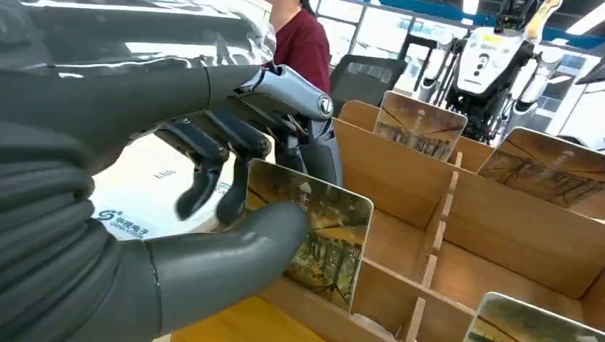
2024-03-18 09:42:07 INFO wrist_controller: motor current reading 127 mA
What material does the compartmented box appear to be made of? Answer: The compartmented box appears to be made of wood.
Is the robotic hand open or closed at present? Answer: The robotic hand is partly closed, with its thumb and fingers brought together around an object.
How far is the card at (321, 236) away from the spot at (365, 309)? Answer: 0.042 meters.
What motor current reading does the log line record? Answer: 127 mA.
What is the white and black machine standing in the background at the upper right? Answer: A robot.
